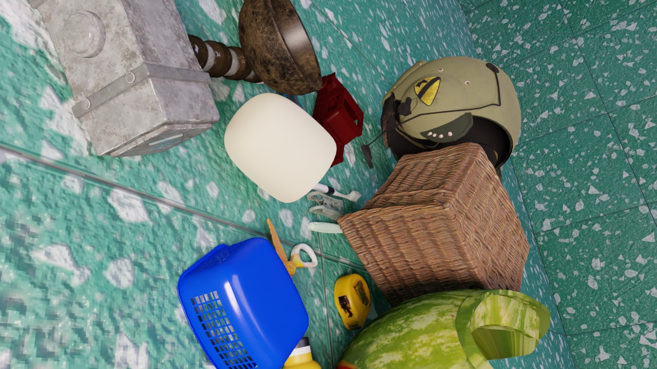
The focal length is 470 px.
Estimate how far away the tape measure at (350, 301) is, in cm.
62.0
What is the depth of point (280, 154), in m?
0.475
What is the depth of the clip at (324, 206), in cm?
64.4
